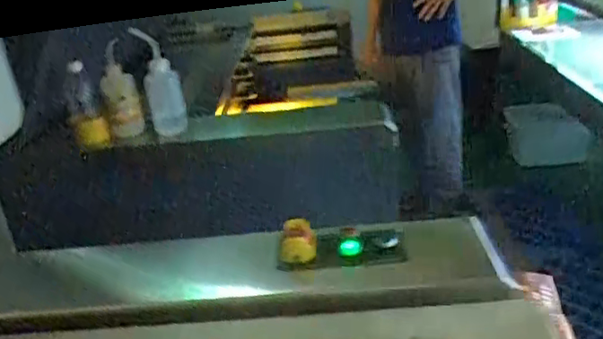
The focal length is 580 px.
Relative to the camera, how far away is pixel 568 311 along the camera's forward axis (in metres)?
2.03

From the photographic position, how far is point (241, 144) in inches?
50.09

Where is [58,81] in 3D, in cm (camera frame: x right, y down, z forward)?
(-55.4, -20.2, 132.6)

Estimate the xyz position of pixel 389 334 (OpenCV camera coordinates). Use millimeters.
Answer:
(114, 214, 751)

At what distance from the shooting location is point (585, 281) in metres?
1.95

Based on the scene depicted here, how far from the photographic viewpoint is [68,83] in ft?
4.35

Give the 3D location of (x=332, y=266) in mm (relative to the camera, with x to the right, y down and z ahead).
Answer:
(45, 142, 847)

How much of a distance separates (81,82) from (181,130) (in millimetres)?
248

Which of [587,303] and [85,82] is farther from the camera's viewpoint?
[587,303]

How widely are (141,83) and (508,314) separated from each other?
0.96 m

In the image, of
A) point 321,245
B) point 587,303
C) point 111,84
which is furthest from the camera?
point 587,303

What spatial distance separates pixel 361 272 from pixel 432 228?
14.3 cm

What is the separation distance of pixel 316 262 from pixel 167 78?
678 millimetres

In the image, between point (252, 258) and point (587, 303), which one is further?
point (587, 303)

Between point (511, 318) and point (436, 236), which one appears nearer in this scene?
point (511, 318)

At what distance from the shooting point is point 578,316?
6.591ft

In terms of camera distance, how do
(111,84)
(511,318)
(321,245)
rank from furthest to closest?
(111,84)
(321,245)
(511,318)

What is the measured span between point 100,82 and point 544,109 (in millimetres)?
2006

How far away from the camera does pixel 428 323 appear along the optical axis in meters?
0.74

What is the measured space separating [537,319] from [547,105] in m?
2.08

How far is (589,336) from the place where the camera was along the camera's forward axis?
6.604 feet

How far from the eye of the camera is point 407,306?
750mm

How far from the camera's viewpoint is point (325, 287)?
88.0cm
